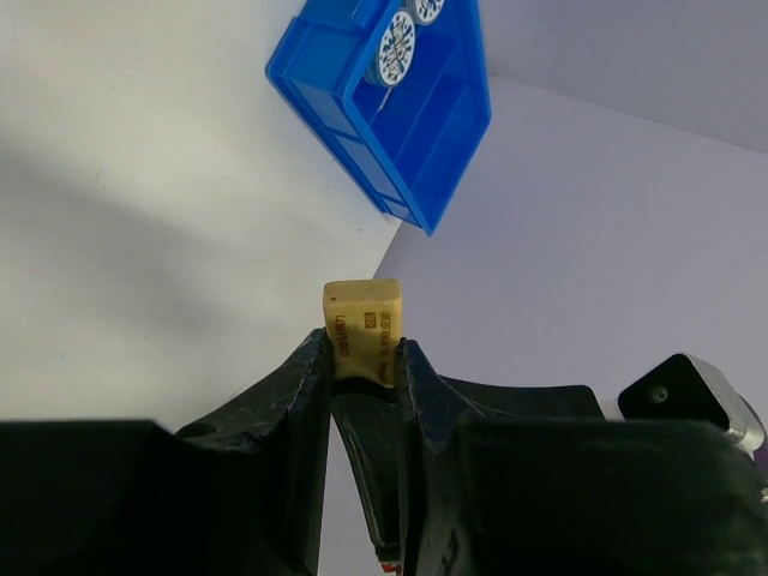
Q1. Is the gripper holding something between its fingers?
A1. Yes, the gripper is holding a small block.

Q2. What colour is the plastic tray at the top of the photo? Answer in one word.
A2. Blue

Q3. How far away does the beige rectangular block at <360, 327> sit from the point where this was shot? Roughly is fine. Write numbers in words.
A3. Thirteen centimetres

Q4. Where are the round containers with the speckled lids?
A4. In the plastic tray

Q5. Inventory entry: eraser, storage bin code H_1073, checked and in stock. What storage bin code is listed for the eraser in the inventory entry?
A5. H_1073

